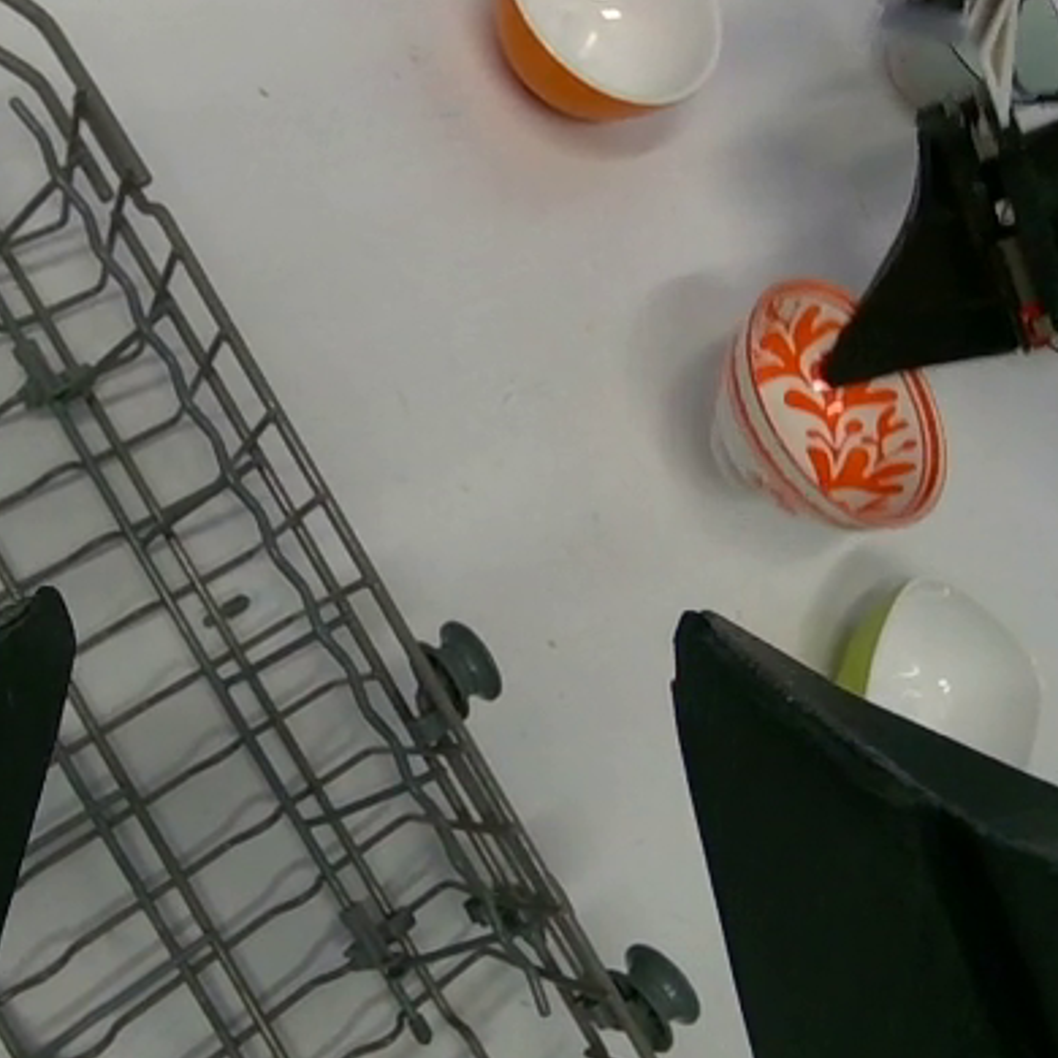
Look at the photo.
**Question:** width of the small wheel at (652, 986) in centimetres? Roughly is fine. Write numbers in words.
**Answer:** Two centimetres.

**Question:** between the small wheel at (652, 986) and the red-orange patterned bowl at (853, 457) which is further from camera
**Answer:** The red-orange patterned bowl.

